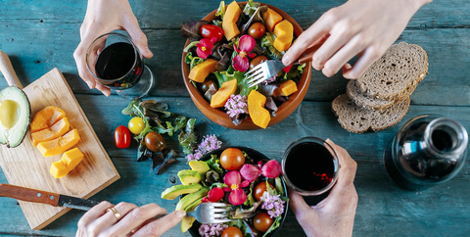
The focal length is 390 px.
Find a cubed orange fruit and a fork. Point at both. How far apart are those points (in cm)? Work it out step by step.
Cubed orange fruit: pixel (59, 144), depth ≈ 60.2 cm
Fork: pixel (275, 67), depth ≈ 50.5 cm
Offset in the image plane ≈ 34.0 cm
Depth offset = 60.2 − 50.5 = 9.7 cm
Total distance = √(offset in the image plane² + depth offset²) = √(34.0² + 9.7²) = 35.4 cm
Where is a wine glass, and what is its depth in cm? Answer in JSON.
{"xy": [118, 65], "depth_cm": 58.0}
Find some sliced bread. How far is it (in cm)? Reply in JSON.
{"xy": [366, 116], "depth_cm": 58.9}
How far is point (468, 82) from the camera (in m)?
0.610
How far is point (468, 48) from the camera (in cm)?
61.4
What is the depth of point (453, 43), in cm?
61.7
